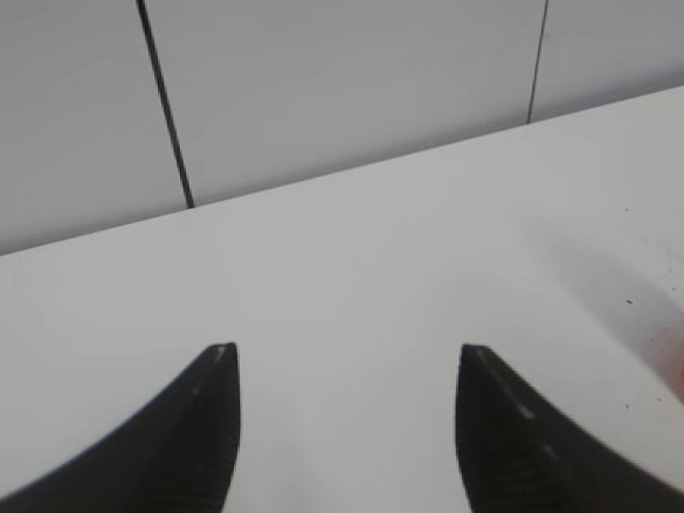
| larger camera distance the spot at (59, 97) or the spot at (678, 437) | spot at (59, 97) |
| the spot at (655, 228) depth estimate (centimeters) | 45.6 |
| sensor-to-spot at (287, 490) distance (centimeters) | 30.0 |
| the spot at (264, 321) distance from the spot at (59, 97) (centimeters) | 23.8 |
